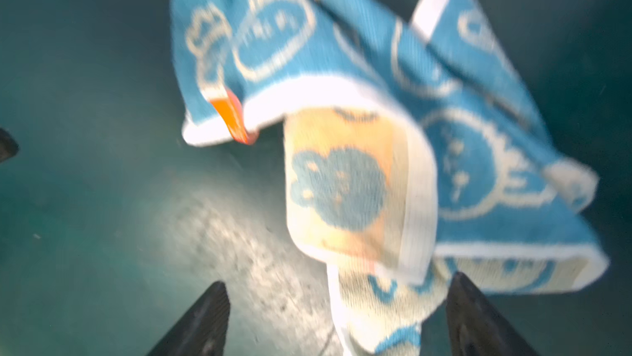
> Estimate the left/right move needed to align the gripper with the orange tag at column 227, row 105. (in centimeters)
Probably 5.1 cm left.
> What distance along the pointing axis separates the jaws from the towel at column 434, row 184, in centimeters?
4.9 cm more.
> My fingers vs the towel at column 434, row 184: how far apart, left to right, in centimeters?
About 5.4 cm right, I think.
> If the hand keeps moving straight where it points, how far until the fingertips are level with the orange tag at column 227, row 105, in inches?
About 3.3 in, forward only.
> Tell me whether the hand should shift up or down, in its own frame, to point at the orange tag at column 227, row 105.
Move up.
